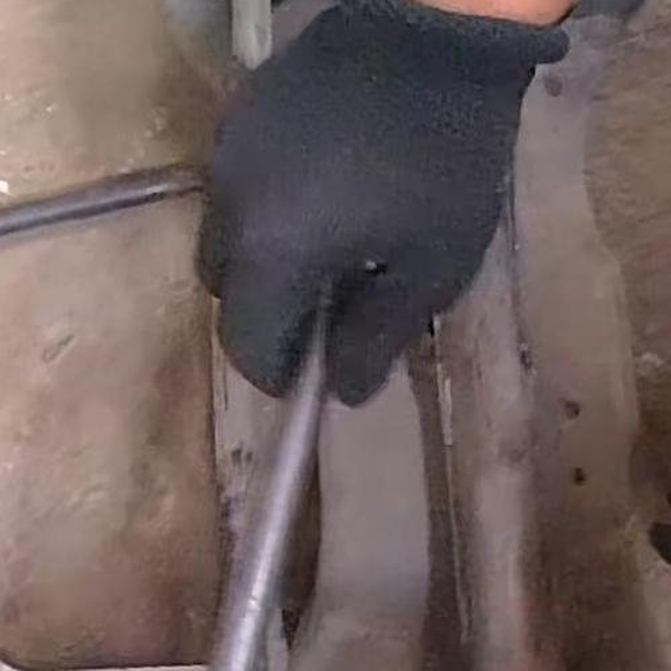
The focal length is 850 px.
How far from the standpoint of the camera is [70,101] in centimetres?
50.6

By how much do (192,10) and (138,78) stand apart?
88 mm

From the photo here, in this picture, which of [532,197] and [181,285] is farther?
[181,285]

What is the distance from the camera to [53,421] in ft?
1.560

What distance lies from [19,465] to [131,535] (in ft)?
0.240

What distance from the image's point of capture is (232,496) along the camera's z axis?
0.402 m

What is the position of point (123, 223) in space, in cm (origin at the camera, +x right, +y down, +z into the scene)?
(-11.9, -6.4, 48.2)

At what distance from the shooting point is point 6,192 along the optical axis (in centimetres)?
49.8

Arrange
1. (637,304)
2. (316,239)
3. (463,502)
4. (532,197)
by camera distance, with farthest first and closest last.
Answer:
(637,304), (532,197), (463,502), (316,239)

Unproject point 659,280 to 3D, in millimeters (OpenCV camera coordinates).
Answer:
(181, -31, 469)

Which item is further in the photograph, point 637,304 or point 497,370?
point 637,304

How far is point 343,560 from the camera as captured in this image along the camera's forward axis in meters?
0.387

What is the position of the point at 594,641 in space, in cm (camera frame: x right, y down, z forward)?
(11.7, 13.7, 38.7)

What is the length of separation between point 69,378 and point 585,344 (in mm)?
276

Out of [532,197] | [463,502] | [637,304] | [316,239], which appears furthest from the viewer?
[637,304]

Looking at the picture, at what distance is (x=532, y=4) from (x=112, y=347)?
0.324 metres

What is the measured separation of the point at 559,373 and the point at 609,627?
0.383ft

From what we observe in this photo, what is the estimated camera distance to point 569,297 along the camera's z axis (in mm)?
403

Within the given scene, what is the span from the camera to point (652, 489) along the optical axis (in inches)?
17.43

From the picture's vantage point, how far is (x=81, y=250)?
48.4 centimetres

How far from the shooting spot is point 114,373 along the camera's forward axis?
0.475m

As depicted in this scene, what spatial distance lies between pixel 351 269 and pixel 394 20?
0.236ft

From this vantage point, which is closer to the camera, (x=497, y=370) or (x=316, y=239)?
(x=316, y=239)
